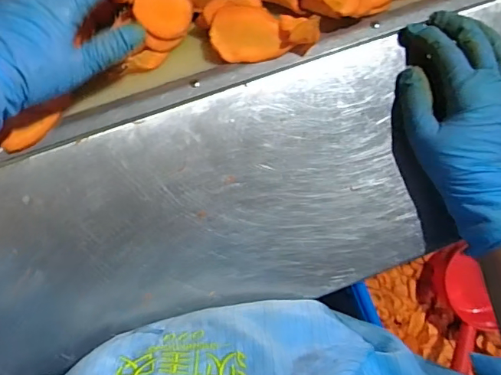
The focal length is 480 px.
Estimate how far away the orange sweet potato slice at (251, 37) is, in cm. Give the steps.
Edges: (208, 33), (280, 33)
Physical span ≈ 5.9 cm
Apparent span = 280 − 208 = 72 px
Distance = focal length × physical span ÷ apparent span = 480 × 5.9 ÷ 72 = 39.3 cm
